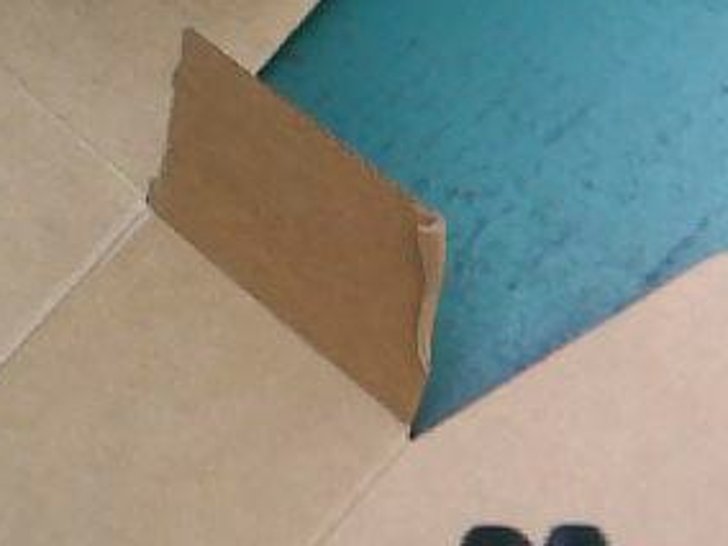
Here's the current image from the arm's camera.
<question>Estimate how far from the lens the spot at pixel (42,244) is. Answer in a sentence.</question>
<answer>The spot at pixel (42,244) is at a depth of 0.355 m.</answer>
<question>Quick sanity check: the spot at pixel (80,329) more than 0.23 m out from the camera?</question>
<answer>yes</answer>
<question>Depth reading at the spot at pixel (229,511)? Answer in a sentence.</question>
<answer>The spot at pixel (229,511) appears at a camera distance of 0.335 m.</answer>
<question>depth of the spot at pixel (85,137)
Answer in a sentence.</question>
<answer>Relative to the camera, the spot at pixel (85,137) sits at a depth of 0.359 m.</answer>
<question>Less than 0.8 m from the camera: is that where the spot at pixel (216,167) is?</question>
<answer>yes</answer>
